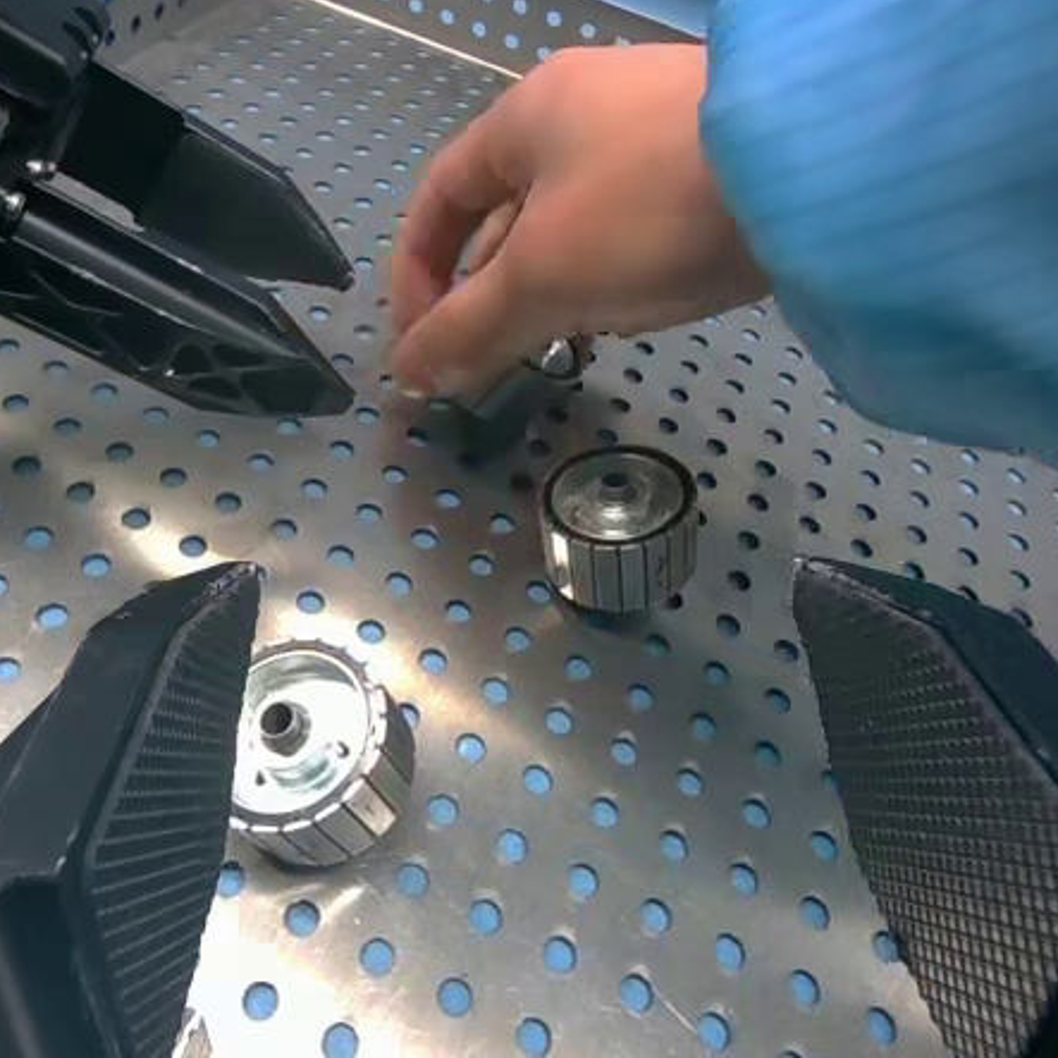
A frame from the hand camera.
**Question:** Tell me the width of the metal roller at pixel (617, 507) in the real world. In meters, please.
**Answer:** 0.037 meters

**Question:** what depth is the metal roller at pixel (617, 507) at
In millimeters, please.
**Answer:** 225 millimeters

